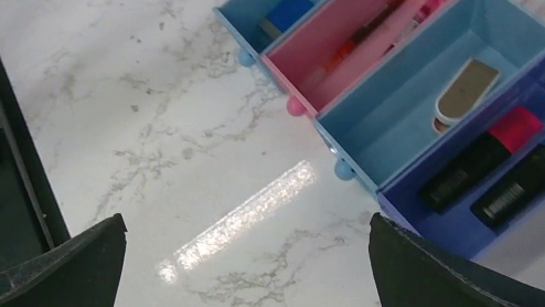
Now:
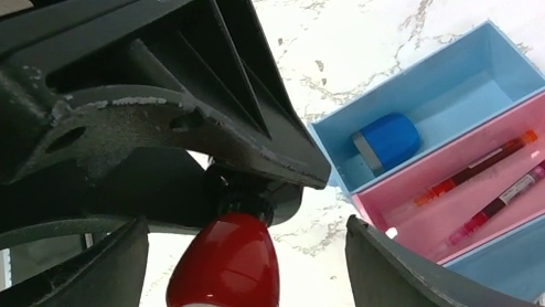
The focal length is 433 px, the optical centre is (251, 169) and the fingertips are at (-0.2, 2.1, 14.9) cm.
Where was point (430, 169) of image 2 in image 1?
[327, 25]
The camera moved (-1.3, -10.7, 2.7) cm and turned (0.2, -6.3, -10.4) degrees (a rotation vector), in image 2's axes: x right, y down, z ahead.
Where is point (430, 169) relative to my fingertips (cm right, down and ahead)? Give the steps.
Same point in image 1: (327, 25)
Lens distortion: small
With the camera's turn undone = (327, 25) rotated by (-0.2, 6.3, 10.4) degrees = (403, 43)
Disparity in y = 43 - 169 = -126 px
Pixels from centre = 43 - 169 = -126 px
Depth = (focal length × move down - pixels from centre × move ahead) / disparity = (433 × (-10.7) - (-126) × 2.7) / (-126) = (-4633.1 - (-340.2)) / (-126) = -4292.9 / (-126) = 34.1 cm
Right of the camera = (x - centre x) × depth / focal length = (430 - 251) × 34.1 / 433 = 14.1 cm
Down from the camera = (y - centre y) × depth / focal length = (169 - 169) × 34.1 / 433 = 0.0 cm
Offset = (right, down, depth) - fingertips = (14.1, 0.0, 34.1) - (-0.2, 2.1, 14.9) = (14.3, -2.1, 19.2) cm
Would the fingertips close on that exact spot? no
